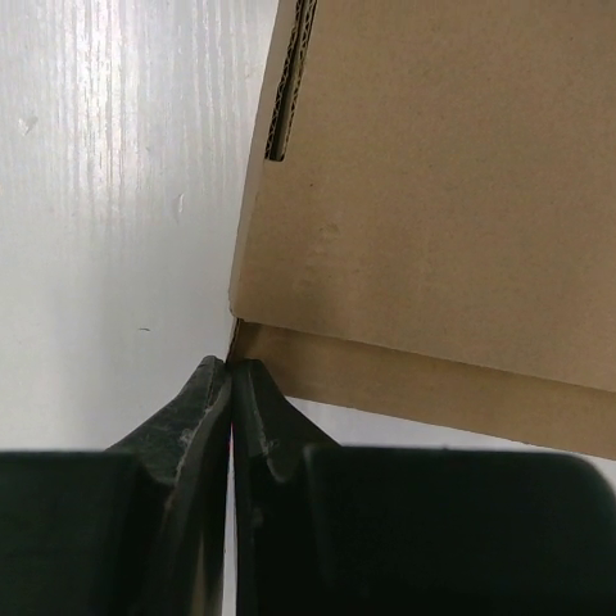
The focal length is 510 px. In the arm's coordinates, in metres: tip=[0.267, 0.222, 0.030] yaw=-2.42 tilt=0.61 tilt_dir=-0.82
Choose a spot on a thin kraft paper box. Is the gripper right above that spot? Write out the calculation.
Thin kraft paper box: pixel (444, 250)
Where the gripper would land: (235, 344)
Offset right in the image ≈ 0.055 m
Offset up in the image ≈ 0.037 m
Image right, in the arm's axes = (cos(yaw), sin(yaw)) = (cos(-2.42), sin(-2.42)) = (-0.751, -0.661)
Image up, in the arm's axes = (-sin(yaw), cos(yaw)) = (0.661, -0.751)
Move = offset right · image right + offset up · image up = 0.055 · (-0.751, -0.661) + 0.037 · (0.661, -0.751) = (-0.017, -0.064) m
New position = tip + move = (0.267, 0.222) + (-0.017, -0.064) = (0.250, 0.158) m
Distance to move = √((-0.017)² + (-0.064)²) = 0.066 m
Lined up (within 0.02 m)? 0.066 ≥ 0.02, so no
